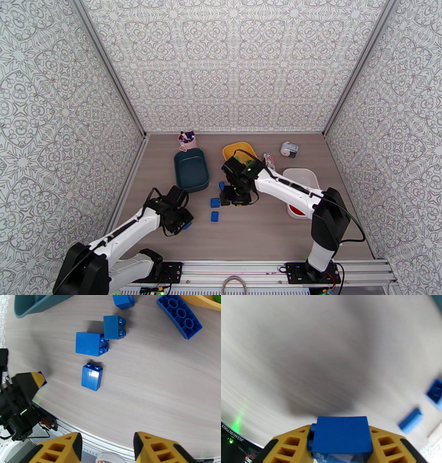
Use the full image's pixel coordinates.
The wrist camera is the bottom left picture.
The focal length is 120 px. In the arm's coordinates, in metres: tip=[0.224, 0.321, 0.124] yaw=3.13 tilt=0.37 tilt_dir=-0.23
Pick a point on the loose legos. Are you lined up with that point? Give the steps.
Loose legos: at (92, 377)
Where the gripper would land: (135, 384)
Offset right in the picture ≈ -0.069 m
Offset up in the picture ≈ 0.010 m
Picture right, in the arm's axes = (cos(yaw), sin(yaw)) = (cos(3.13), sin(3.13)) = (-1.000, 0.012)
Picture up, in the arm's axes = (-sin(yaw), cos(yaw)) = (-0.012, -1.000)
Move = offset right × picture right + offset up × picture up = -0.069 × (-1.000, 0.012) + 0.010 × (-0.012, -1.000) = (0.069, -0.011) m
New position = tip + move = (0.224, 0.321) + (0.069, -0.011) = (0.293, 0.310) m
Distance to move = √(0.069² + (-0.011)²) = 0.070 m
Lined up (within 0.02 m)? 0.070 ≥ 0.02, so no
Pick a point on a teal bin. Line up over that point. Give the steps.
Teal bin: at (27, 311)
Where the gripper would land: (135, 384)
Offset right in the picture ≈ -0.161 m
Offset up in the picture ≈ 0.137 m
Picture right, in the arm's axes = (cos(yaw), sin(yaw)) = (cos(3.13), sin(3.13)) = (-1.000, 0.012)
Picture up, in the arm's axes = (-sin(yaw), cos(yaw)) = (-0.012, -1.000)
Move = offset right × picture right + offset up × picture up = -0.161 × (-1.000, 0.012) + 0.137 × (-0.012, -1.000) = (0.159, -0.139) m
New position = tip + move = (0.224, 0.321) + (0.159, -0.139) = (0.383, 0.182) m
Distance to move = √(0.159² + (-0.139)²) = 0.211 m
Already lined up (within 0.02 m)? 0.211 ≥ 0.02, so no
